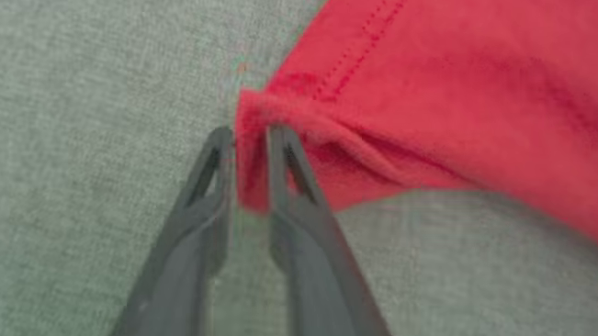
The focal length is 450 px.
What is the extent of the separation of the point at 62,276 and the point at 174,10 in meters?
0.08

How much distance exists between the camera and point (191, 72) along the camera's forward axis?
0.397ft

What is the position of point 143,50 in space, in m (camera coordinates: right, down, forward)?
(-0.044, -0.034, 0.119)

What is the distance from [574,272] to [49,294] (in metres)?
0.14

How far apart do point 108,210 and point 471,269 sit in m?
0.10

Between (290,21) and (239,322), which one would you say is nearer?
(239,322)

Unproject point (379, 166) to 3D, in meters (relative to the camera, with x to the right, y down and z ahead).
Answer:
(0.022, -0.001, 0.125)

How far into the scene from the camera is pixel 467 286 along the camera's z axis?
129 millimetres

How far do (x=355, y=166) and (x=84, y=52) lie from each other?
8.2cm

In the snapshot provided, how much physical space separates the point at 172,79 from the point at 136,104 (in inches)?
0.49

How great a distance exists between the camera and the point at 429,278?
0.13 meters

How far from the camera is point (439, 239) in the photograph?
0.427 feet

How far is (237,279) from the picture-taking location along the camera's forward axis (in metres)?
0.11

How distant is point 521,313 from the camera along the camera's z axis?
0.431ft

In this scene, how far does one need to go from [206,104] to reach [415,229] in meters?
0.07

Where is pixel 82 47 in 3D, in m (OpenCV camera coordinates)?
(-0.060, -0.033, 0.113)

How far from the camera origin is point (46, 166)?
10.4 centimetres

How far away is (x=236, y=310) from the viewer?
11.0 centimetres

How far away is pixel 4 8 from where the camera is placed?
0.360 feet

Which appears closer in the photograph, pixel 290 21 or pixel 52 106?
pixel 52 106
